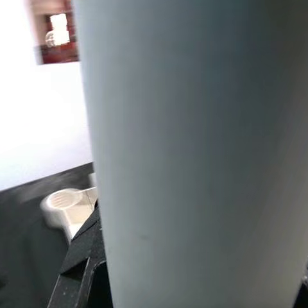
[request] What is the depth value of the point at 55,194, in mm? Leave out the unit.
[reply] 412
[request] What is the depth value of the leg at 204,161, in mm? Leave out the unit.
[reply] 47
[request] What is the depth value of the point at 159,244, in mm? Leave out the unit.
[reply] 56
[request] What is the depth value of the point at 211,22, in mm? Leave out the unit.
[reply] 40
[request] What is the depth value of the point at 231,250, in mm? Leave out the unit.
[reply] 54
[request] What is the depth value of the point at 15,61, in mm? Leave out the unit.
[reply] 817
